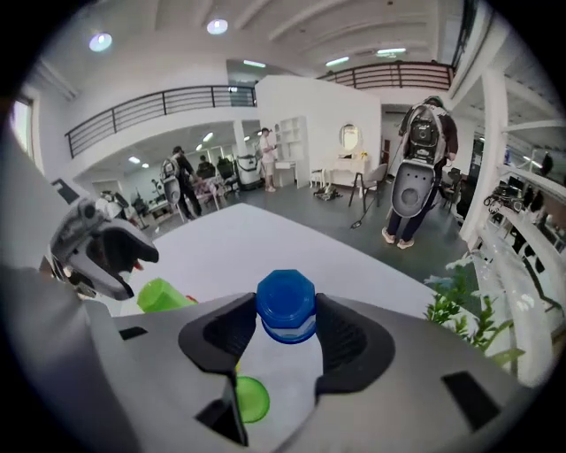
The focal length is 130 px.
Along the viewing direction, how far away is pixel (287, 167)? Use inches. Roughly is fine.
approx. 141 inches

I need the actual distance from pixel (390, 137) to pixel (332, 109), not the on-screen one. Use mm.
approx. 2735 millimeters

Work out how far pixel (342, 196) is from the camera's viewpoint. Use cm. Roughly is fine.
approx. 290 centimeters

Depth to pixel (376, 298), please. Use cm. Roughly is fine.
approx. 22 centimeters

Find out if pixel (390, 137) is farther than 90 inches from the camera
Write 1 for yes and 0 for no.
1

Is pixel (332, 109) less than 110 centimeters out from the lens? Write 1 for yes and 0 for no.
0

